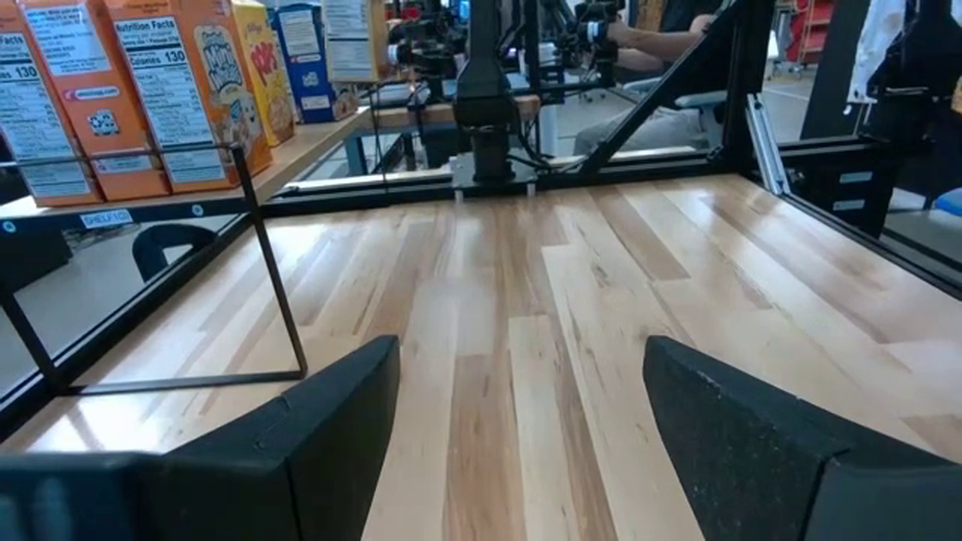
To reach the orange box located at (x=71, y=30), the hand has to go left.
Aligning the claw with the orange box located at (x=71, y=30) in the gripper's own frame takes 24.9 cm left and 9.3 cm up.
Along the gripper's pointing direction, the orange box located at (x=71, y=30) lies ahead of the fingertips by 21.2 cm.
